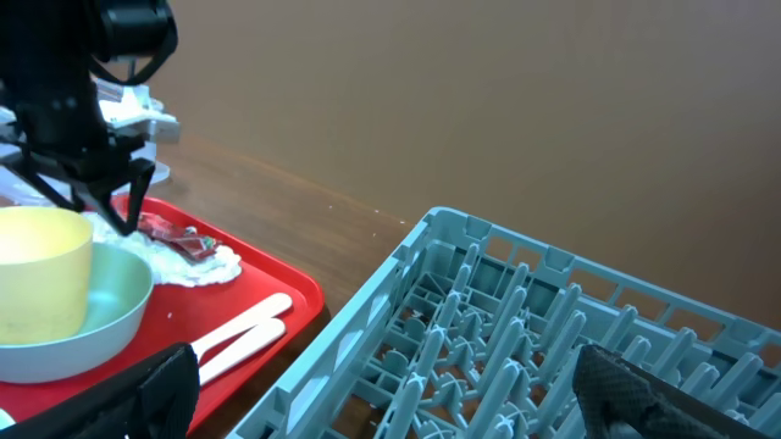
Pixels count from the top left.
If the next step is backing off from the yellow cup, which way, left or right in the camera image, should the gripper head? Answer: right
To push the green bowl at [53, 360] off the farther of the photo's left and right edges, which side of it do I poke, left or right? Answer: left
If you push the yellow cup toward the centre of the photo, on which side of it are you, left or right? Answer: left
